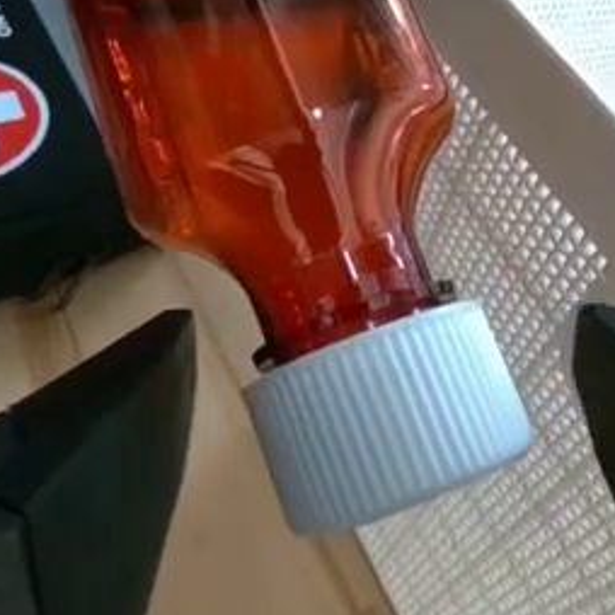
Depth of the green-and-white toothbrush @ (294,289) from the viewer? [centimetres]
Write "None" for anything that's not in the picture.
None
Find the white cap and give the pixel. Write "None" for anything that's not in the picture.
(383,422)
